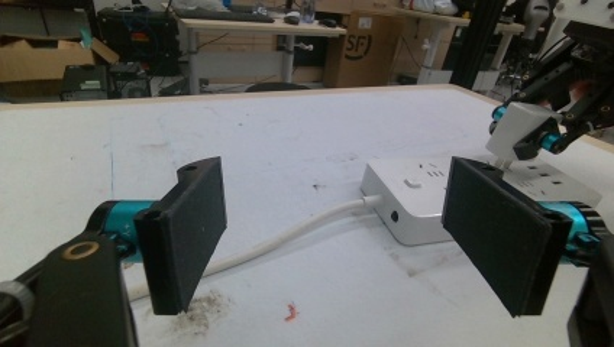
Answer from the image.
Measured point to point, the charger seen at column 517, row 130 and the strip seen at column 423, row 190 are 4.6 inches apart.
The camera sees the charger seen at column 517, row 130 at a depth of 11.6 inches.
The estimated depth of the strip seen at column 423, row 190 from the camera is 10.5 inches.
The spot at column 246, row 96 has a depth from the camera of 19.6 inches.
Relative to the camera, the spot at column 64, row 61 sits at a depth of 75.3 inches.
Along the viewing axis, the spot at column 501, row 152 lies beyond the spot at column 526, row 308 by 9.2 inches.
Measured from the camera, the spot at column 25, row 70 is 73.5 inches away.
